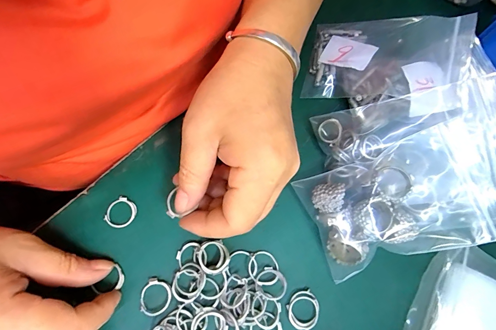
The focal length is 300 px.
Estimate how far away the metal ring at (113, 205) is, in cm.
22.0
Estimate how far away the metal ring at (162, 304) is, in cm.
20.4
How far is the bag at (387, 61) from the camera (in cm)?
24.3
